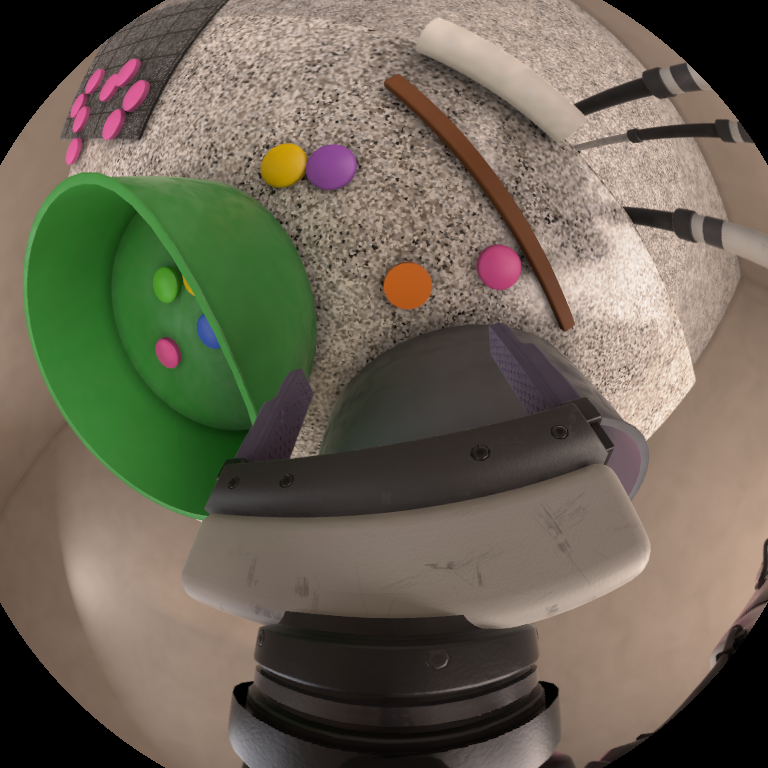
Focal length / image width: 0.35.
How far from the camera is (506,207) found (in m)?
0.262

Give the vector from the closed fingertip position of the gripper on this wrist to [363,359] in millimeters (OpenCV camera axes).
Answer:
(-39, -25, 263)

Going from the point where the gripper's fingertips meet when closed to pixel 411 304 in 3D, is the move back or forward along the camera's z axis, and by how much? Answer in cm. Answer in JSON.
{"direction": "forward", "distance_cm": 19.5}

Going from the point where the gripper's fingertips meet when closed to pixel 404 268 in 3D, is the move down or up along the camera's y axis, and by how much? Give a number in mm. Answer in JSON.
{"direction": "up", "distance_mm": 135}

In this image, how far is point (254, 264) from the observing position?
0.694 ft

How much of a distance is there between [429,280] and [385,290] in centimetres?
6.0

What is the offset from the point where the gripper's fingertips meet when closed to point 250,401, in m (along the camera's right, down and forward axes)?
(-0.105, 0.026, 0.028)

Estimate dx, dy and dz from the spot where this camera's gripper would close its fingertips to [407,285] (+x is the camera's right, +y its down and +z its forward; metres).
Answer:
(0.024, -0.116, 0.181)

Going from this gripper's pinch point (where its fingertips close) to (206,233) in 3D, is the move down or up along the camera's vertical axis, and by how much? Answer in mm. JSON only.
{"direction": "up", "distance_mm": 107}

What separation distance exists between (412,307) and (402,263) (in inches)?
2.44

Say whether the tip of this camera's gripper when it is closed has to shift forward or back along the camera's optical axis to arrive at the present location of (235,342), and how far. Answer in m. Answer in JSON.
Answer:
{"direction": "forward", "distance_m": 0.022}

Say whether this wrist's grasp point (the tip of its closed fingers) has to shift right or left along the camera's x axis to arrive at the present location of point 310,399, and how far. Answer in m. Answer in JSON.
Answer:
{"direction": "left", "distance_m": 0.051}

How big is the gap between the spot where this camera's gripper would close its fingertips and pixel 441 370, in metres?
0.146

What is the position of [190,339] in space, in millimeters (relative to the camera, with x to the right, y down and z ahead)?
(-352, -81, 391)

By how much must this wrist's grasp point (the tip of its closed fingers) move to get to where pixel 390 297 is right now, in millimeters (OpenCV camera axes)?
(2, -102, 191)

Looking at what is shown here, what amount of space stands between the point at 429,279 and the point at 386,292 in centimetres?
6.0

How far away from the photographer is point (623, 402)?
448mm

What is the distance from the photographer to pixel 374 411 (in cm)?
29.0

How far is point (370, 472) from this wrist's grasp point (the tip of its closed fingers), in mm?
97

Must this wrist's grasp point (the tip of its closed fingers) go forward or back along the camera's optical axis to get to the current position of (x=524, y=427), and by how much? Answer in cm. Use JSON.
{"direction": "back", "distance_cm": 9.3}
